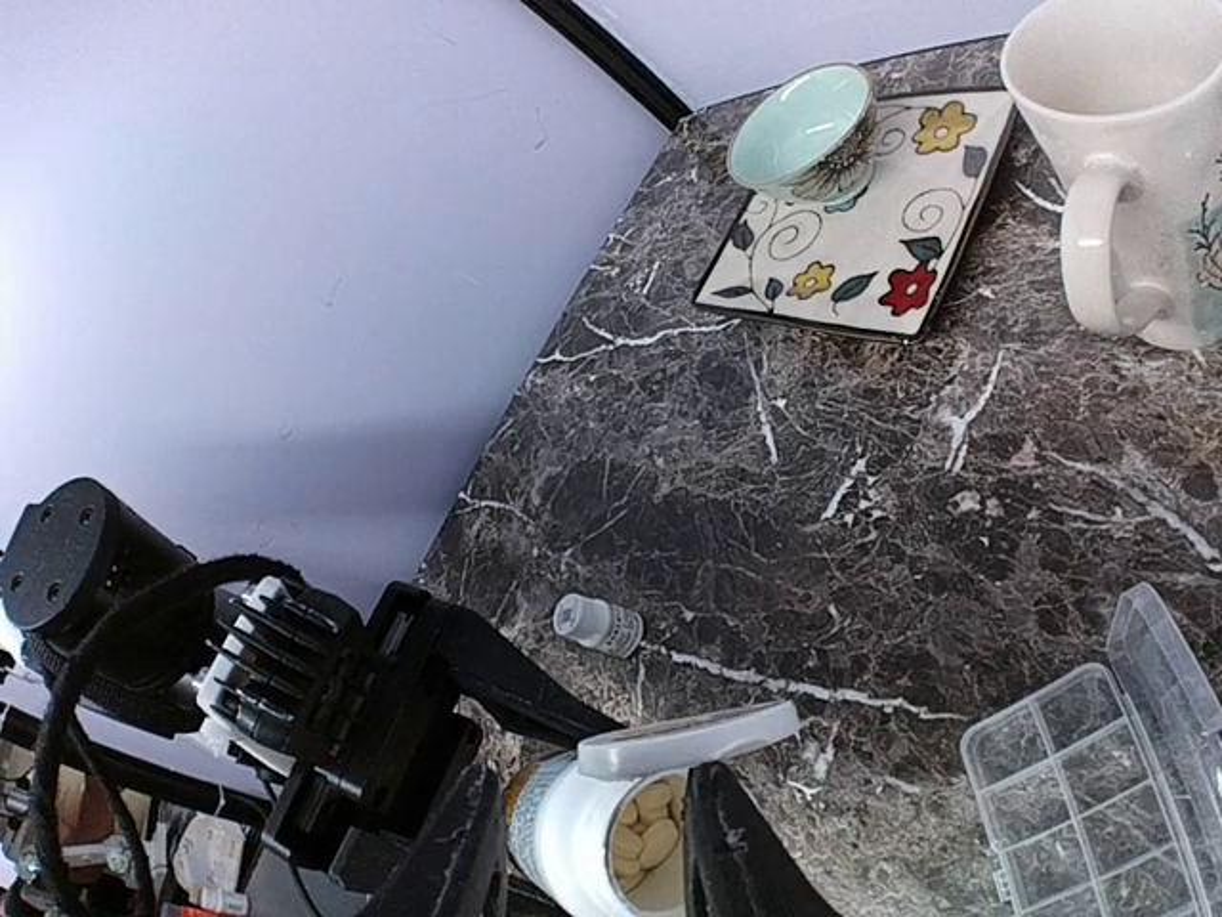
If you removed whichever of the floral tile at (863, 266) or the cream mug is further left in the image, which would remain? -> the cream mug
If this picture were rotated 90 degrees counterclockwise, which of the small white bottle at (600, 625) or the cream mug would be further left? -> the cream mug
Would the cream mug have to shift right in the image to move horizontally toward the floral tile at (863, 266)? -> no
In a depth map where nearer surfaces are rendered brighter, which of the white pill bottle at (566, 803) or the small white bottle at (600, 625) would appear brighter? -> the white pill bottle
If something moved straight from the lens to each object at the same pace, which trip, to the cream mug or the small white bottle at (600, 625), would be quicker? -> the cream mug
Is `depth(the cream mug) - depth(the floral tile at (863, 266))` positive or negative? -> negative
